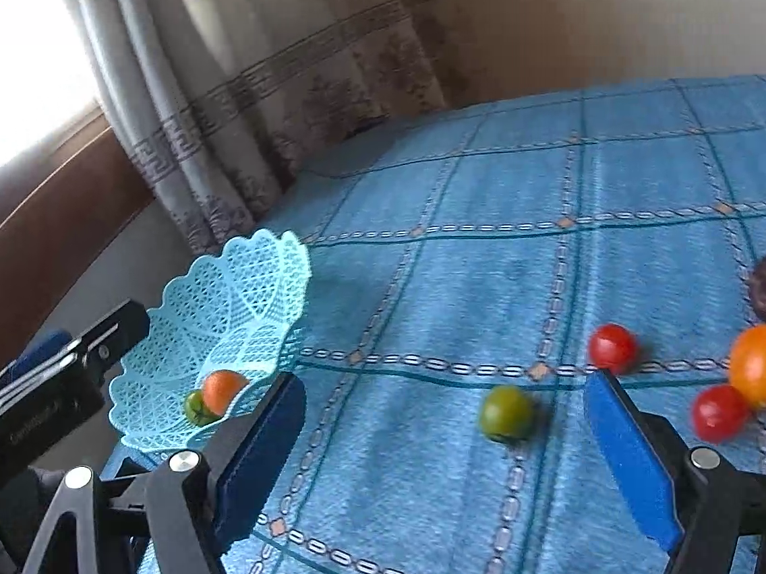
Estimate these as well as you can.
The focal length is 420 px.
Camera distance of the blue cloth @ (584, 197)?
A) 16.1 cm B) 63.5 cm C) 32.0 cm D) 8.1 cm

C

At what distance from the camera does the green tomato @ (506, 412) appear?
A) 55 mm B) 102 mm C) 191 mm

C

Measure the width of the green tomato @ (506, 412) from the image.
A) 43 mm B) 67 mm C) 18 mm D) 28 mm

D

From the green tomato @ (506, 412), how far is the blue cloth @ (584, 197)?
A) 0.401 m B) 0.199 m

B

